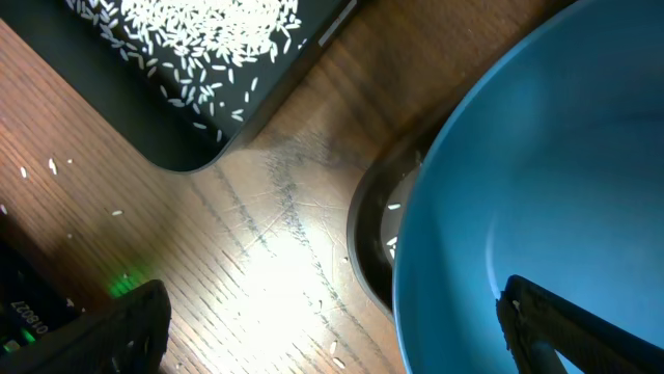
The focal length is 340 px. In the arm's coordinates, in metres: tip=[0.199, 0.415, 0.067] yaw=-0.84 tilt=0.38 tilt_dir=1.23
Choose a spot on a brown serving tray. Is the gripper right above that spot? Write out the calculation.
Brown serving tray: at (369, 239)
Going straight down, the gripper lands at: (354, 248)
Gap right in the image: about 0.006 m
Gap up in the image: about 0.002 m
Image right, in the arm's axes = (cos(yaw), sin(yaw)) = (cos(-0.84), sin(-0.84)) = (0.667, -0.745)
Image up, in the arm's axes = (-sin(yaw), cos(yaw)) = (0.745, 0.667)
Move = gap right * image right + gap up * image up = 0.006 * (0.667, -0.745) + 0.002 * (0.745, 0.667) = (0.005, -0.003) m
Goal = tip + move = (0.199, 0.415) + (0.005, -0.003) = (0.204, 0.412) m
Distance to move = sqrt(0.005^2 + (-0.003)^2) = 0.006 m
Lined up (within 0.02 m)? 0.006 < 0.02, so yes
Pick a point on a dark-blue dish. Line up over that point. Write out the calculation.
Dark-blue dish: at (540, 156)
Going straight down, the gripper lands at: (354, 248)
Gap right in the image: about 0.078 m
Gap up in the image: about 0.043 m
Image right, in the arm's axes = (cos(yaw), sin(yaw)) = (cos(-0.84), sin(-0.84)) = (0.667, -0.745)
Image up, in the arm's axes = (-sin(yaw), cos(yaw)) = (0.745, 0.667)
Move = gap right * image right + gap up * image up = 0.078 * (0.667, -0.745) + 0.043 * (0.745, 0.667) = (0.084, -0.029) m
Goal = tip + move = (0.199, 0.415) + (0.084, -0.029) = (0.283, 0.386) m
Distance to move = sqrt(0.084^2 + (-0.029)^2) = 0.089 m
Already lined up (within 0.02 m)? 0.089 >= 0.02, so no
